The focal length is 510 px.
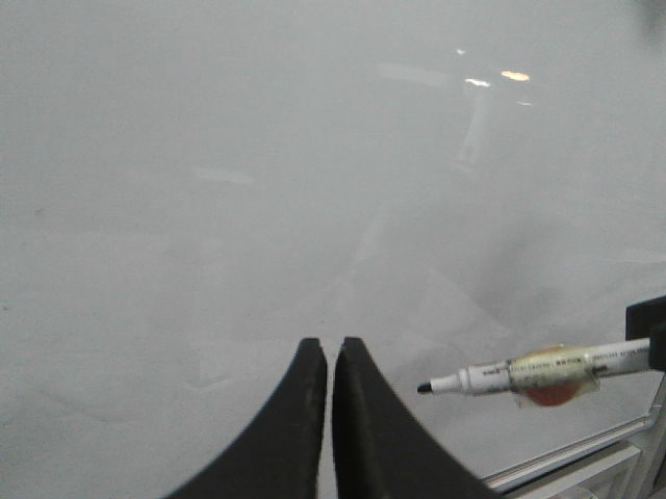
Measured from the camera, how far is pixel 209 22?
182 millimetres

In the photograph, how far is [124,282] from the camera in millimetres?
192

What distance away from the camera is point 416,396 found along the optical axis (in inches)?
12.25

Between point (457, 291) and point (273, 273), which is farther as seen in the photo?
point (457, 291)

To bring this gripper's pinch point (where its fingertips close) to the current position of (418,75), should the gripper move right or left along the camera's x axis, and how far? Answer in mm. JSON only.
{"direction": "right", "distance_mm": 40}

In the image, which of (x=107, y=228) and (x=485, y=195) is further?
(x=485, y=195)

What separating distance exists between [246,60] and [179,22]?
0.087 ft

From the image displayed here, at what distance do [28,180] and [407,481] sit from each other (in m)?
0.155

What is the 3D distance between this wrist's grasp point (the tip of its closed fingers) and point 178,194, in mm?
106

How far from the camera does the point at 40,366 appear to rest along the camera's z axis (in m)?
0.184

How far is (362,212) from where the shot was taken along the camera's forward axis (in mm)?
244

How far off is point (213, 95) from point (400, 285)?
140 mm

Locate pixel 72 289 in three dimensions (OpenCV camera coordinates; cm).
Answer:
(-9.2, 2.1, 18.2)

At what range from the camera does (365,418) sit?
0.080 metres

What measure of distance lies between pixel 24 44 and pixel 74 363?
111 mm

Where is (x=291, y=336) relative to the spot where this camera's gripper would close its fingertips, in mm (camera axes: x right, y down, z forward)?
(-19, 18, 127)

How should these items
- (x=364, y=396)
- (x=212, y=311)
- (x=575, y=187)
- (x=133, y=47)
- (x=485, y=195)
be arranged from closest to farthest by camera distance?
1. (x=364, y=396)
2. (x=133, y=47)
3. (x=212, y=311)
4. (x=485, y=195)
5. (x=575, y=187)

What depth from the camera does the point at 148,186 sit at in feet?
0.611

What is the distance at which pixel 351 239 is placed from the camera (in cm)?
24.5

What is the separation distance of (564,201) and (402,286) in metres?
0.137

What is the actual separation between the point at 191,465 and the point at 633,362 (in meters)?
0.207

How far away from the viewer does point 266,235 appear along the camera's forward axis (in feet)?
0.718

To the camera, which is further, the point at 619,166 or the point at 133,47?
the point at 619,166

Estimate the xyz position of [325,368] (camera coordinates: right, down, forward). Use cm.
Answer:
(-0.2, 2.7, 9.8)

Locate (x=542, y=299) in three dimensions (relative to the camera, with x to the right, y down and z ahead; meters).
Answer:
(0.144, 0.049, 0.356)

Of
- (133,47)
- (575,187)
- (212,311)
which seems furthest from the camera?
(575,187)

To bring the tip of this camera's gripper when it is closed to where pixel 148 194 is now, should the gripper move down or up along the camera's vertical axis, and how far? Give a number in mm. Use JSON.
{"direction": "up", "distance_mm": 45}
